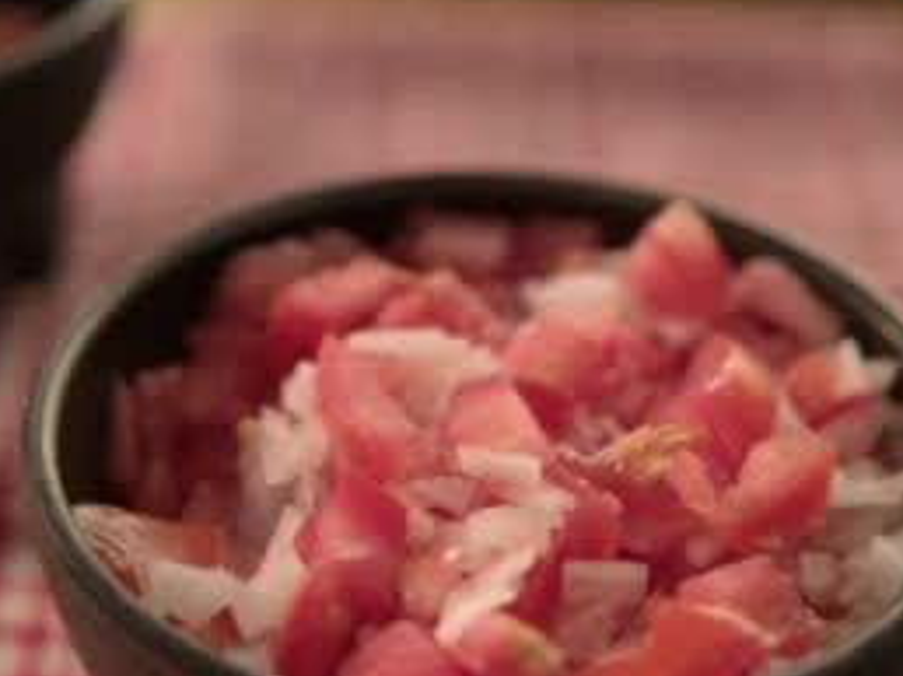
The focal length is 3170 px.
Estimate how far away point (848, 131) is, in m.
0.551
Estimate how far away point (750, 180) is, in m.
0.535
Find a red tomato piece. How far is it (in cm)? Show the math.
Position in the image: (358, 541)
Edge pixels: (337, 467), (383, 618)
Size in the image = √((383 − 337)² + (618 − 467)²) = 158 px
Real size ≈ 1.8 cm
Depth = focal length × real size / size in the image = 3170 × 1.8 / 158 = 36.1 cm
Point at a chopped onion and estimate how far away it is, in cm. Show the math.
Position in the image: (425, 362)
Edge pixels: (348, 341), (491, 373)
Size in the image = √((491 − 348)² + (373 − 341)²) = 147 px
Real size ≈ 1.8 cm
Depth = focal length × real size / size in the image = 3170 × 1.8 / 147 = 38.8 cm
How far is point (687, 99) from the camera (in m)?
0.561
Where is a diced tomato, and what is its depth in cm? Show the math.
Position in the image: (148, 541)
Edge pixels: (78, 527), (229, 551)
Size in the image = √((229 − 78)² + (551 − 527)²) = 153 px
Real size ≈ 1.8 cm
Depth = focal length × real size / size in the image = 3170 × 1.8 / 153 = 37.3 cm
